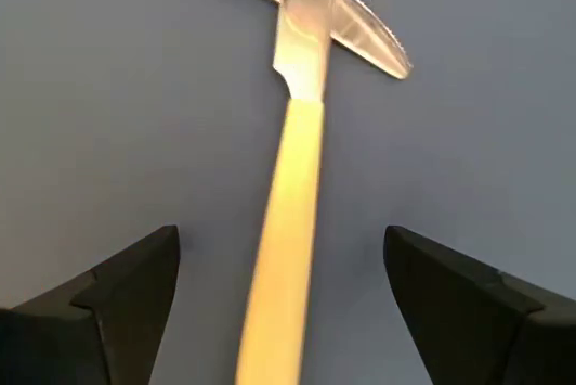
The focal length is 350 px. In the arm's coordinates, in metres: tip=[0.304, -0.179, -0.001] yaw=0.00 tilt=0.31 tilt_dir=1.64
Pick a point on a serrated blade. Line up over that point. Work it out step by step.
Serrated blade: pixel (361, 31)
Where the gripper would land: (284, 249)
Error right in the image ≈ 0.022 m
Error up in the image ≈ 0.066 m
Image right, in the arm's axes = (cos(yaw), sin(yaw)) = (cos(0.00), sin(0.00)) = (1.000, 0.000)
Image up, in the arm's axes = (-sin(yaw), cos(yaw)) = (0.000, 1.000)
Move = error right × image right + error up × image up = 0.022 × (1.000, 0.000) + 0.066 × (0.000, 1.000) = (0.022, 0.066) m
New position = tip + move = (0.304, -0.179) + (0.022, 0.066) = (0.326, -0.113) m
Length of the move = √(0.022² + 0.066²) = 0.070 m
Lined up to begin with (within 0.02 m)? 0.070 ≥ 0.02, so no
